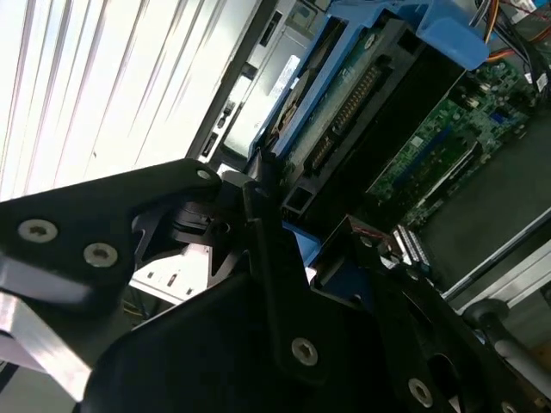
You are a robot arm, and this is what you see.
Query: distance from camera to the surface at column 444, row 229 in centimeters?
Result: 47.5 cm
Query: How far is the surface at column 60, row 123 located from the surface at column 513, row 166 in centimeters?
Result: 61.6 cm
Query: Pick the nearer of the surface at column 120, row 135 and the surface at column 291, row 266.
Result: the surface at column 291, row 266
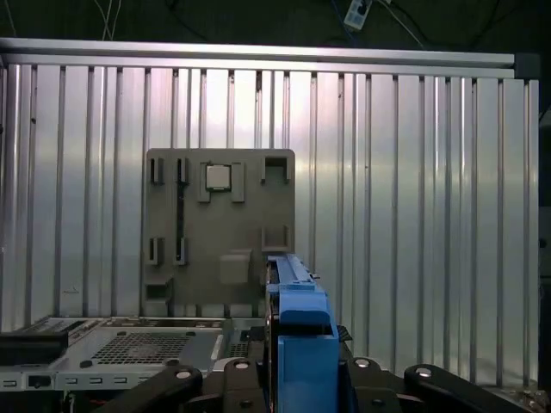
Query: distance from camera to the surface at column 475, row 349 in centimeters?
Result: 49.7 cm
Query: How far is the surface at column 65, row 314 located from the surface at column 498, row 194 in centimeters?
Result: 65.4 cm
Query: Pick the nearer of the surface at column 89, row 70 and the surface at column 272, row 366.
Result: the surface at column 272, row 366
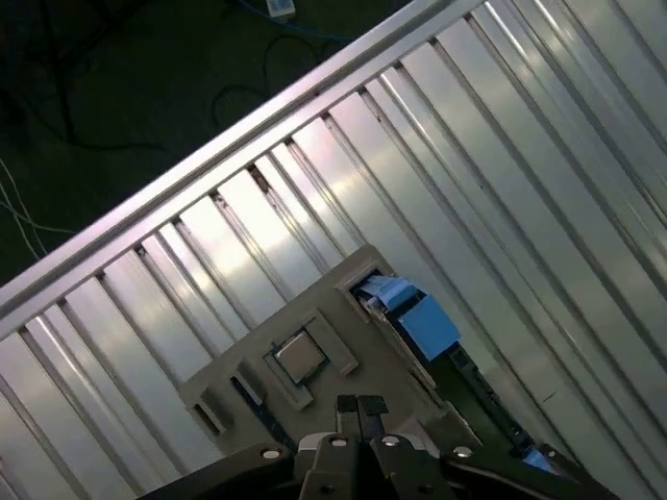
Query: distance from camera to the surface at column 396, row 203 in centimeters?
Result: 36.7 cm
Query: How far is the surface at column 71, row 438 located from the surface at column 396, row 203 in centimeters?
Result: 34.5 cm
